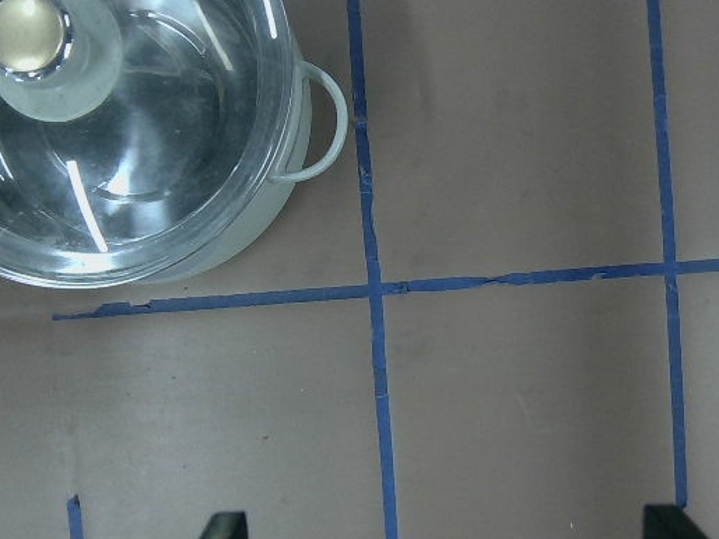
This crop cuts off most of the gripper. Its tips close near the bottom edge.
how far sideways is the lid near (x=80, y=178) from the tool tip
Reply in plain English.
Best guess: 21.8 cm to the left.
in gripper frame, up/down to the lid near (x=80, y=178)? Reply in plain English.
The lid near (x=80, y=178) is 9.9 cm up.
